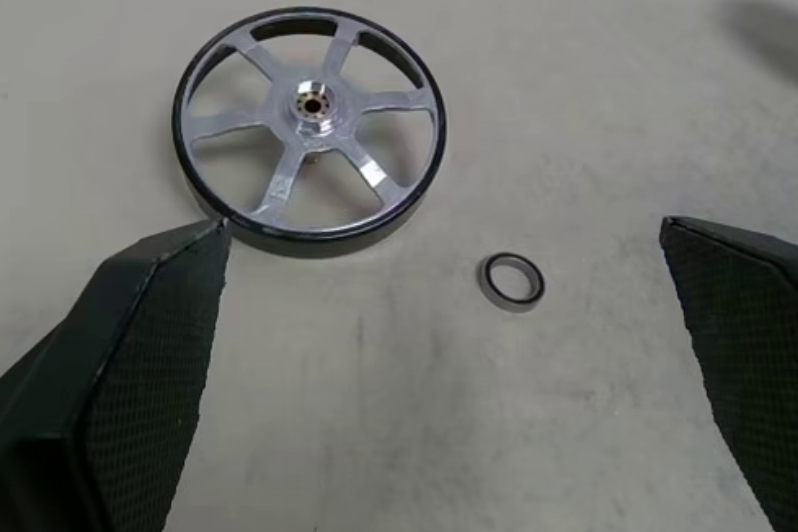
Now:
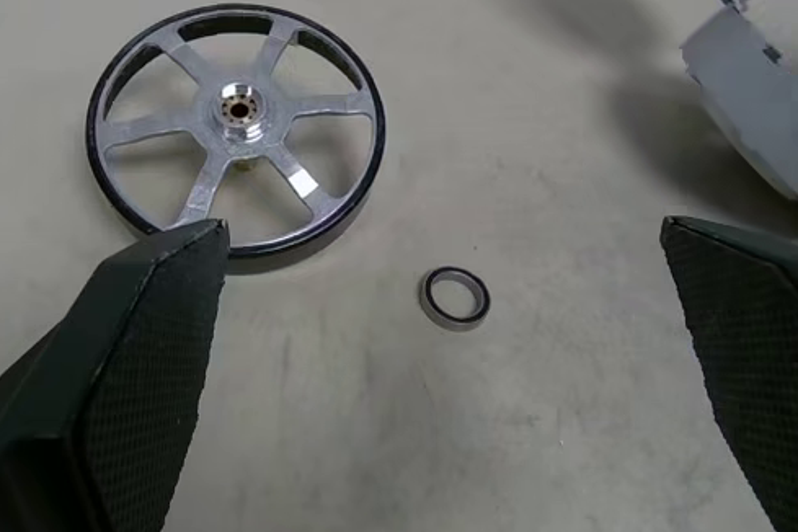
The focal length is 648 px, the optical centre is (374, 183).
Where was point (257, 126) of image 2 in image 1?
[329, 121]
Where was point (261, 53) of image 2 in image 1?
[329, 52]
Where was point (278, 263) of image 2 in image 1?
[350, 247]
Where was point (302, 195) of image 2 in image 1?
[373, 184]
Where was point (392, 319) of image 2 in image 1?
[455, 300]
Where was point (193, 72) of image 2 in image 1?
[266, 70]
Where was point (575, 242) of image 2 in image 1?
[621, 231]
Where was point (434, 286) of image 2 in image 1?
[493, 270]
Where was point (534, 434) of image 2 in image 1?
[590, 407]
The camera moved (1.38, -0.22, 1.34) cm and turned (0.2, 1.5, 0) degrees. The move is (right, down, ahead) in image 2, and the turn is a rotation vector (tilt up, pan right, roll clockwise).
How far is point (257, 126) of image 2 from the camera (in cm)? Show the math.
Same point in image 1: (329, 121)
Lens distortion: small
Corrected for the turn = (329, 121) rotated by (-0.2, -1.5, 0) degrees = (312, 123)
Shift in x = 312 - 257 = 55 px
Pixels from centre = 312 - 374 = -62 px
Depth = (focal length × move right - pixels from centre × move ahead) / shift = (648 × 1.38 - (-62) × 1.34) / 55 = (894.24 - (-83.08)) / 55 = 977.32 / 55 = 17.8 cm
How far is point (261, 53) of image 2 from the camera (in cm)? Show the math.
Same point in image 1: (329, 52)
Lens distortion: small
Corrected for the turn = (329, 52) rotated by (-0.2, -1.5, 0) degrees = (312, 54)
Shift in x = 312 - 261 = 51 px
Pixels from centre = 312 - 374 = -62 px
Depth = (focal length × move right - pixels from centre × move ahead) / shift = (648 × 1.38 - (-62) × 1.34) / 51 = (894.24 - (-83.08)) / 51 = 977.32 / 51 = 19.2 cm
